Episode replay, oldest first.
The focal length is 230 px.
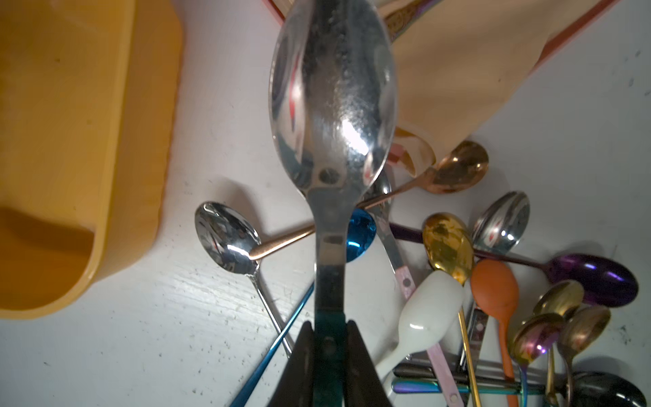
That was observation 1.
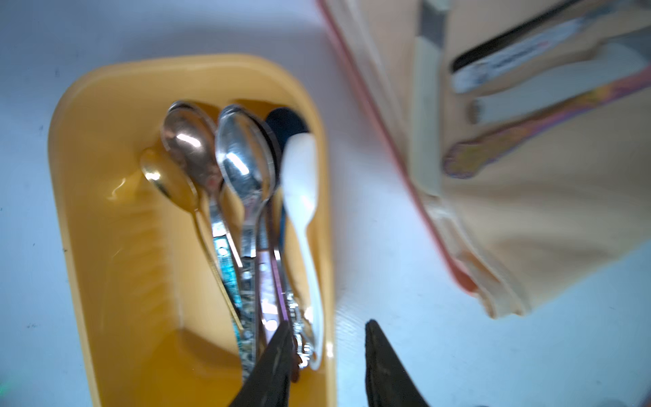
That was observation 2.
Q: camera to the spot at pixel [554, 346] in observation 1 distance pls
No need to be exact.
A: It's 206 mm away.
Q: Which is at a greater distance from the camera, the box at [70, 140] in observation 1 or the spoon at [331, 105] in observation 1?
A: The box is farther.
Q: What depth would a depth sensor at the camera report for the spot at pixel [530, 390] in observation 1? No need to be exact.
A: Roughly 201 mm from the viewpoint.
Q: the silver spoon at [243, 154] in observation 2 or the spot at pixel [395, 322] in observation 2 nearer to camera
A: The silver spoon at [243, 154] in observation 2.
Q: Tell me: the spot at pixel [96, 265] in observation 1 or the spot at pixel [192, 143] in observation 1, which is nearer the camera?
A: Closer: the spot at pixel [96, 265] in observation 1
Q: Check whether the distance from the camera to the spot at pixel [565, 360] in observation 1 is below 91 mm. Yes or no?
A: No.
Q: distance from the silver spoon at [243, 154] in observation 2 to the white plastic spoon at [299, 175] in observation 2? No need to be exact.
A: Close to 38 mm.
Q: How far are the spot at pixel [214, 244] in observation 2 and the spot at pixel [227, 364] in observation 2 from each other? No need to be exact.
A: Around 106 mm, point to point.
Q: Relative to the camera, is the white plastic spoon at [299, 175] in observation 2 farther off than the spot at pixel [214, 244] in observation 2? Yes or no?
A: No.
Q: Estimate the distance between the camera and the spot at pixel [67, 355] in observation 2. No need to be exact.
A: About 222 mm.
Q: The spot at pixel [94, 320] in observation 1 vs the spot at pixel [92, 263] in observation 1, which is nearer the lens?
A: Closer: the spot at pixel [92, 263] in observation 1
